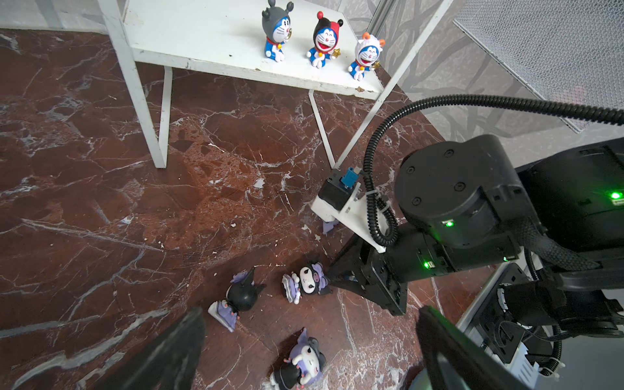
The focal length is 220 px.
(1) Toward which side edge of the image should the blue-headed toy at pixel (276, 19) be moved to line up with the gripper?
Solution: right
(2) Is it the blue toy at pixel (369, 45) or the purple toy at pixel (310, 280) that is farther from the gripper's fingertips?
Solution: the blue toy
(3) Considering only the image's vertical axis, to reach the purple toy at pixel (310, 280), which way does the blue-headed toy at pixel (276, 19) need to move?
Solution: down
(4) If we drive the gripper forward 50 centimeters, do the fingertips go past the point where they'd be even with the blue-headed toy at pixel (276, 19)?
Solution: yes
